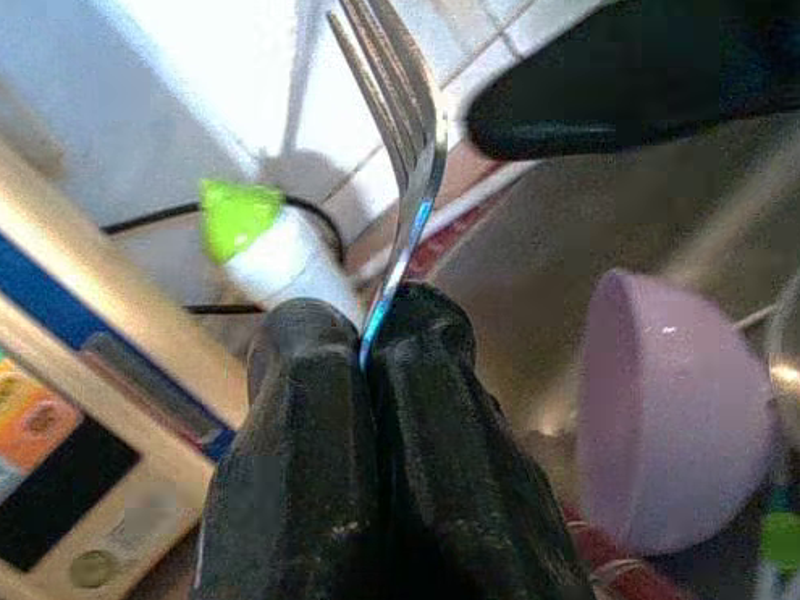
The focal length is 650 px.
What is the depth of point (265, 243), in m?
0.324
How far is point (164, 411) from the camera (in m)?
0.271
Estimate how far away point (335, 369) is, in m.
0.073
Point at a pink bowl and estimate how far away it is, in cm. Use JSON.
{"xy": [677, 416], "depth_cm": 26.5}
